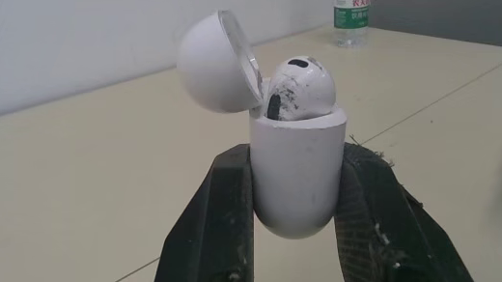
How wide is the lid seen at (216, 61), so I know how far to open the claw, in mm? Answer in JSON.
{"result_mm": 15}
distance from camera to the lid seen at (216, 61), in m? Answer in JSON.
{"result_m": 0.069}
